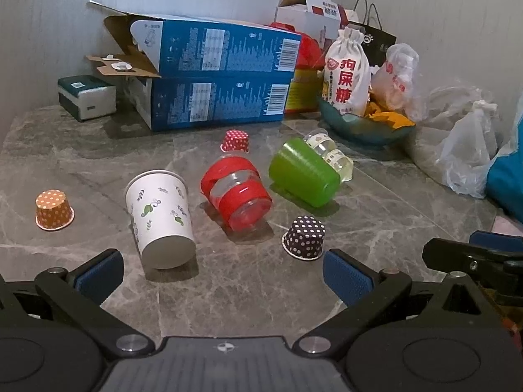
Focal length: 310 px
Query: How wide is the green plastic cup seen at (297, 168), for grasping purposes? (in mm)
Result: About 64 millimetres
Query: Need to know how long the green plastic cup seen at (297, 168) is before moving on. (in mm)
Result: About 96 millimetres
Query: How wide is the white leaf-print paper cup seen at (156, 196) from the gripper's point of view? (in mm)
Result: About 55 millimetres
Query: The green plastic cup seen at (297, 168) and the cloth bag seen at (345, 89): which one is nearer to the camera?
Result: The green plastic cup
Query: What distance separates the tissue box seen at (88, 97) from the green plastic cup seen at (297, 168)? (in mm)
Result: About 419 millimetres
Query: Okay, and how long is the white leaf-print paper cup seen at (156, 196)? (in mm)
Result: About 99 millimetres
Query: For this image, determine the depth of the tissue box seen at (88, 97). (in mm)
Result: About 550 millimetres
